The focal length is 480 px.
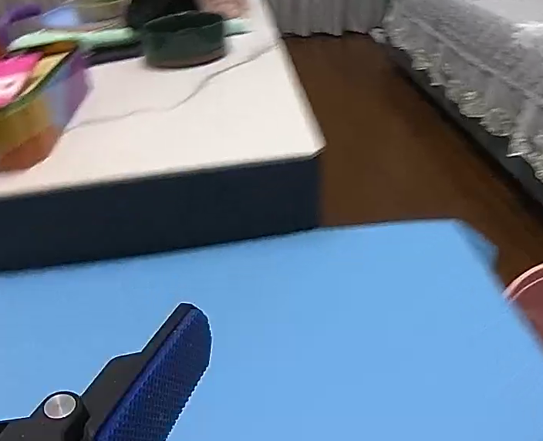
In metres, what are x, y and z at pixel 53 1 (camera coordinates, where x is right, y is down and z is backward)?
(-1.102, -0.963, -1.924)

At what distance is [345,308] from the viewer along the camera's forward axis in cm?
41.5

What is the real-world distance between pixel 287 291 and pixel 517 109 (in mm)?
747

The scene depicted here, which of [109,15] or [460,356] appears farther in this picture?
[109,15]

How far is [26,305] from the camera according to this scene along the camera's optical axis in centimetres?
44.6

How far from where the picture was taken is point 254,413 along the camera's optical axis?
1.115 ft

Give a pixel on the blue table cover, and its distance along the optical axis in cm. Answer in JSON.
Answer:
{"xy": [284, 364], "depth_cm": 37.3}

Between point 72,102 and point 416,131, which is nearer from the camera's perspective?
point 72,102

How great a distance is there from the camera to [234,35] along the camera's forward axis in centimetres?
81.3

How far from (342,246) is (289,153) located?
110 millimetres

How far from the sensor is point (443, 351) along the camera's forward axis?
1.186ft

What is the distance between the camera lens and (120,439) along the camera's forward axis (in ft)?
0.256

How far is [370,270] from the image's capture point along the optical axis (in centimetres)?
45.0

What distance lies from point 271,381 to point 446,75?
112.6 centimetres

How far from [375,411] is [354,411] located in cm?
1.5

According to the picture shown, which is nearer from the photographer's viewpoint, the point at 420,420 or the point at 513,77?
the point at 420,420

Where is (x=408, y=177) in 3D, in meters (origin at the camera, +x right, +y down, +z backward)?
(0.340, -0.106, -1.146)

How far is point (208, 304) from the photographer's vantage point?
0.434 meters
